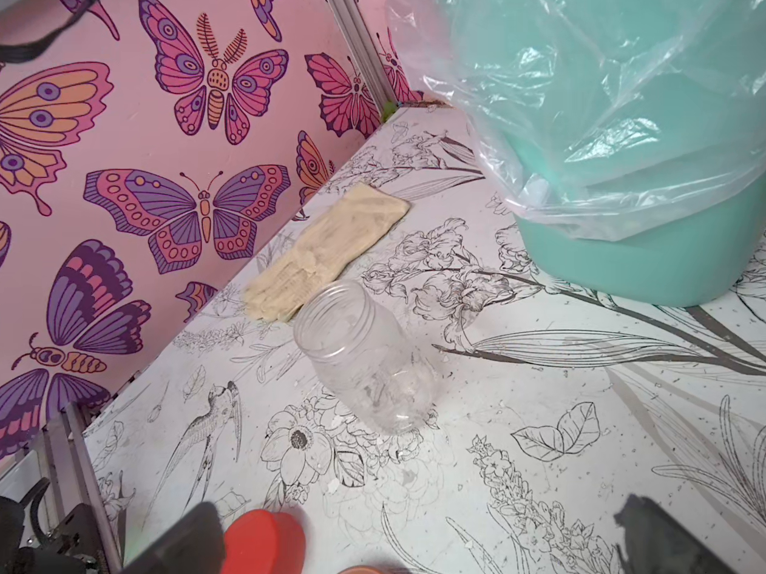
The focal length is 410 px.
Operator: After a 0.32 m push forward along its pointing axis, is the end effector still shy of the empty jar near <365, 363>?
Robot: no
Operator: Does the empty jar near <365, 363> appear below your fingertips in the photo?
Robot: no
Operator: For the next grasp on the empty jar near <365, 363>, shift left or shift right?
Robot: left
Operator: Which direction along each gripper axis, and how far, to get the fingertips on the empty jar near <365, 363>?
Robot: 0.042 m to the left, 0.086 m down, 0.179 m forward
